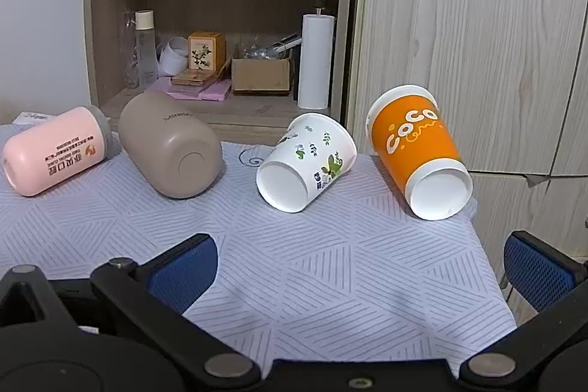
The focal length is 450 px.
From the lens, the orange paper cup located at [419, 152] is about 39.0 cm away.
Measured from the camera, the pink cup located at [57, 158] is 34.4 cm away.
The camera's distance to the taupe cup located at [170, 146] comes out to 34.6 cm.
